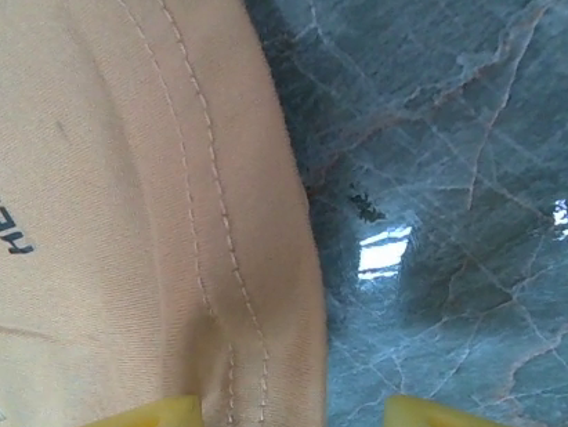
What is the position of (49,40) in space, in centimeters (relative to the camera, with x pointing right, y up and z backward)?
(-4.1, 3.0, -9.4)

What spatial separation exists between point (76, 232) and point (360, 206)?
0.194 ft

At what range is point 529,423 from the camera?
0.110m

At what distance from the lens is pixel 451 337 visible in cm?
10.4

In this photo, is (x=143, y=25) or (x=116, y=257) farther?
(x=116, y=257)

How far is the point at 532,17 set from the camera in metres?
0.075

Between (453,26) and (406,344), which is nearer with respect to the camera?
(453,26)

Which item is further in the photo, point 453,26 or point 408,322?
point 408,322

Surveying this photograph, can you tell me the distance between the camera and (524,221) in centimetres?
9.0

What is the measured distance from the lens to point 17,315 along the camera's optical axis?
13.0 cm

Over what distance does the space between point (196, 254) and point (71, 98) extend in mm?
36

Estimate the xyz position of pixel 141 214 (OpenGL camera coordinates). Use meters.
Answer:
(-0.027, 0.000, -0.104)

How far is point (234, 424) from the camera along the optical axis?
4.40 inches

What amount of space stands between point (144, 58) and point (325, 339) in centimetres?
6.1

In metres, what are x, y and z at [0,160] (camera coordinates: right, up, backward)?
(-0.057, 0.011, -0.108)

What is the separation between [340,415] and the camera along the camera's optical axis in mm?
121

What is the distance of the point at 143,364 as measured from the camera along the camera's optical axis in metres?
0.122

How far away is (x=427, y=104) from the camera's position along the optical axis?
0.084m

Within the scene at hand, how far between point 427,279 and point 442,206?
1.5 cm

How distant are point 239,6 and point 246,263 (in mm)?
44

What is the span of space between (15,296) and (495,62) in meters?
0.114
